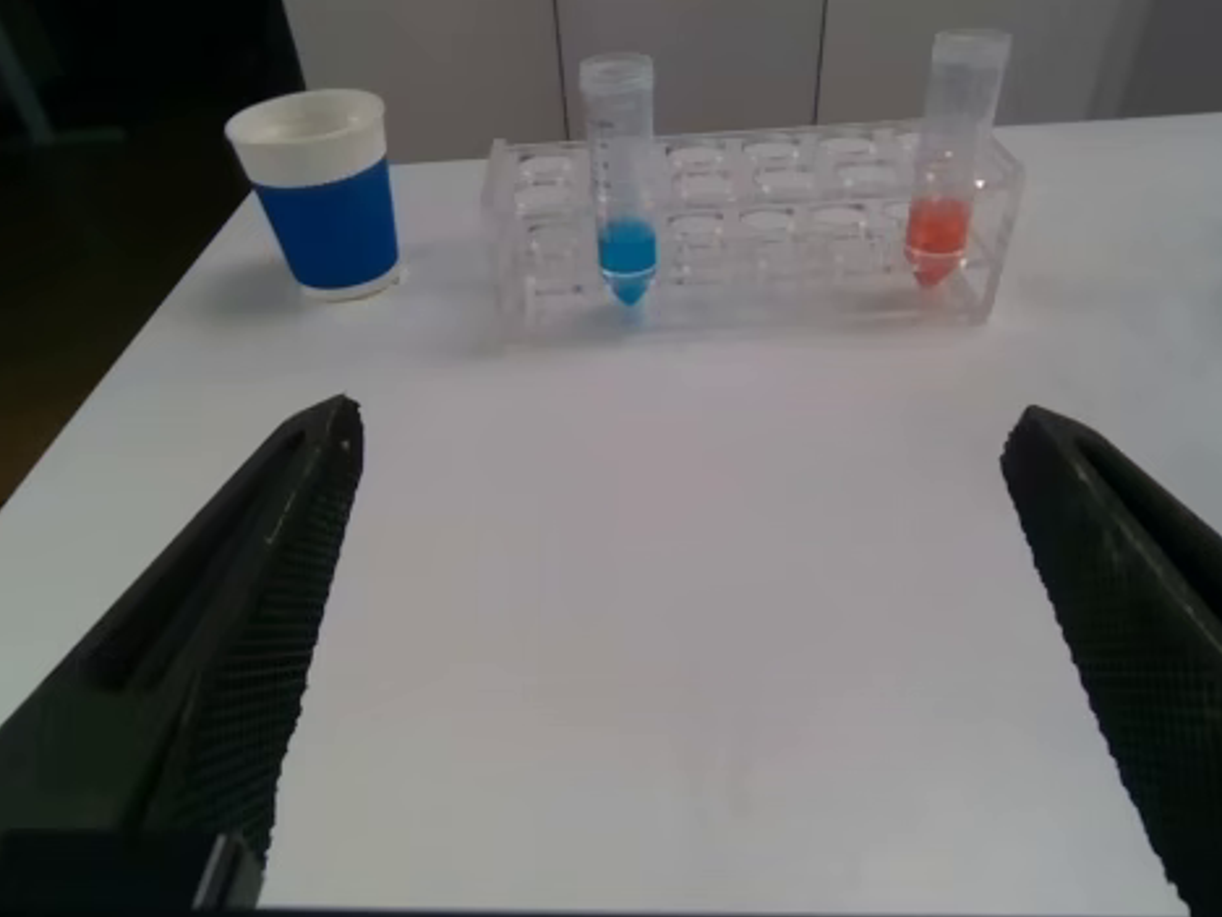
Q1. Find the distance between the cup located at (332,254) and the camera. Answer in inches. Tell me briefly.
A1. The cup located at (332,254) appears at a camera distance of 17.4 in.

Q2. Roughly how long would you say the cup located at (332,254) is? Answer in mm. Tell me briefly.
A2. The actual length of the cup located at (332,254) is close to 109 mm.

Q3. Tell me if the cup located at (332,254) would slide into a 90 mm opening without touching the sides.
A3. Yes.

